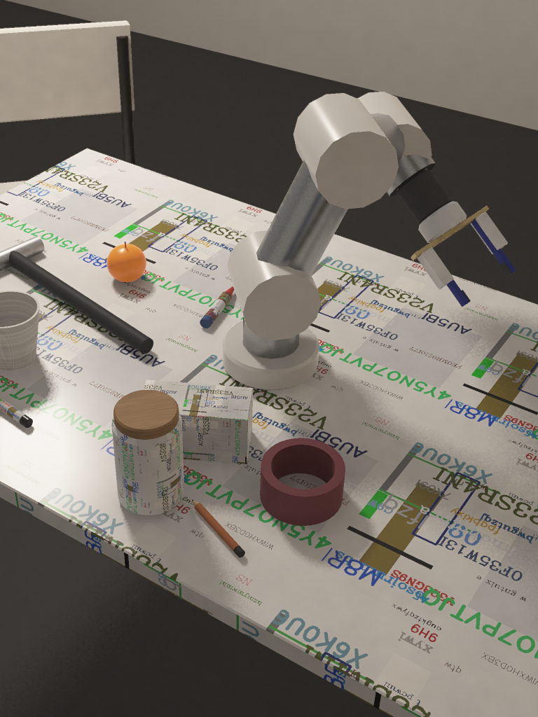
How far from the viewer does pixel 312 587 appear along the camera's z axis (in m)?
1.117

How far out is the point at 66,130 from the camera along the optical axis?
3872 millimetres

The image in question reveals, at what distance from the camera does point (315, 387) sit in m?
1.392

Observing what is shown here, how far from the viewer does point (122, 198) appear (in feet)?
5.897

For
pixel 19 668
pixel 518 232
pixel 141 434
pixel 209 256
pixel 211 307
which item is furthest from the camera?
pixel 518 232

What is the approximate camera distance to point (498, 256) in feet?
4.758

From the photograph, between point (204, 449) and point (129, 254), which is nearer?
point (204, 449)

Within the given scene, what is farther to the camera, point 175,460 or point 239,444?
point 239,444

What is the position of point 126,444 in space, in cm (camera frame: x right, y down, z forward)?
(-15.8, 9.5, 112.5)

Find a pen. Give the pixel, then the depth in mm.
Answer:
(218, 529), 1168 mm

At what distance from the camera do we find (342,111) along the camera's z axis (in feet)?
4.028

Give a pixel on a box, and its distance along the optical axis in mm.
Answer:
(212, 419), 1227 mm

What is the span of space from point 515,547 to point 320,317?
49.5cm

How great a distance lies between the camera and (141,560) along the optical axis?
3.744 feet

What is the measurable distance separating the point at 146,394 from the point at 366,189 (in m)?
0.365

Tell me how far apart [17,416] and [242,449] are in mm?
299

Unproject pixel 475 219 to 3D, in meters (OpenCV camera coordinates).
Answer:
(0.294, -0.198, 1.449)

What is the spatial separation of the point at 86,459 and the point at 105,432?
0.178 feet

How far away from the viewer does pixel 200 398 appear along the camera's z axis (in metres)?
1.254
